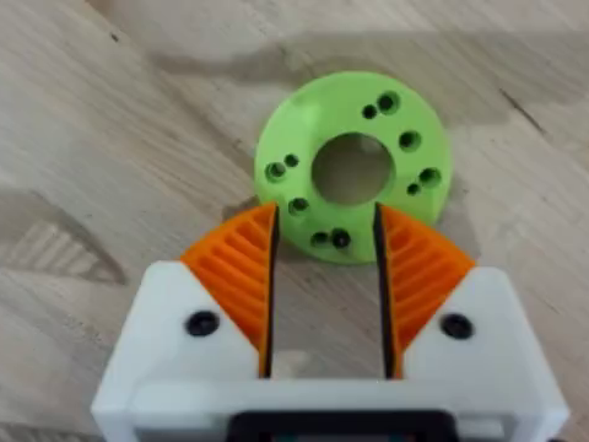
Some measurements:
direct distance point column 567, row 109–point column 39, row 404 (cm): 31.9
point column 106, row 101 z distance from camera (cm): 22.1
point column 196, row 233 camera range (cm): 23.2
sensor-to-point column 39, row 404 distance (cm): 26.1
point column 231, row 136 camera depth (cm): 22.0
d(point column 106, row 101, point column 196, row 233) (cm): 7.7
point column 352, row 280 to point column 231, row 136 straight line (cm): 9.5
